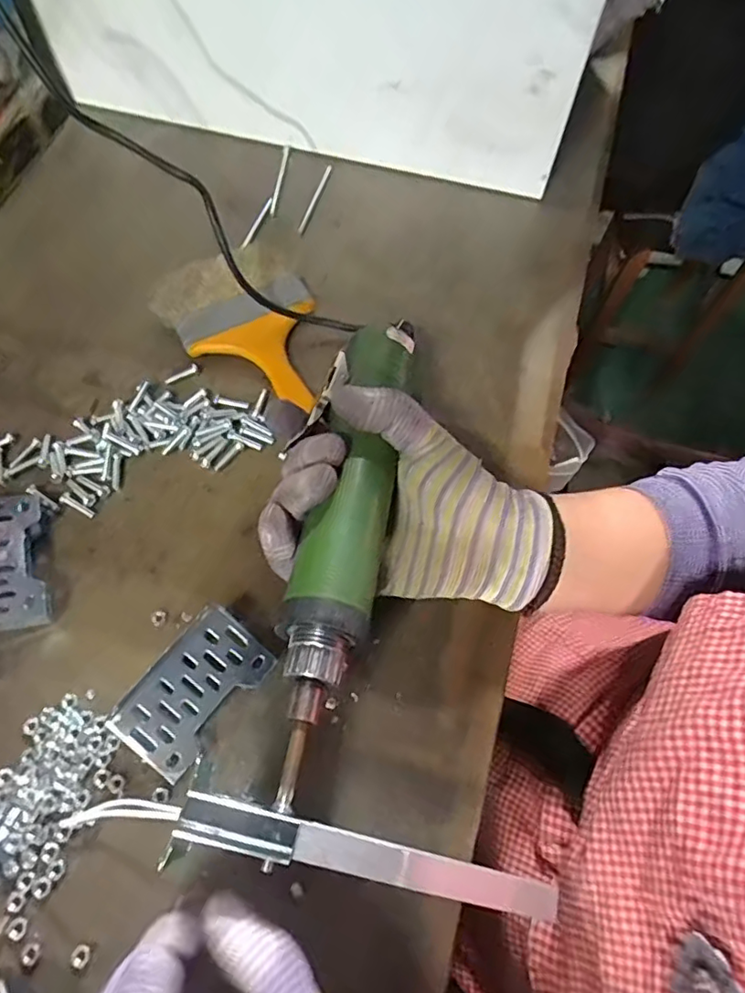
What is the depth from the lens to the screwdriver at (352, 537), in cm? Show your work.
Edge pixels: (355, 333), (290, 812)
Actual size across the view ≈ 23.4 cm
Size in the image = √((355 − 290)² + (812 − 333)²) = 483 px
Focal length ≈ 570 px
Depth = focal length × actual size ÷ size in the image = 570 × 23.4 ÷ 483 = 27.6 cm
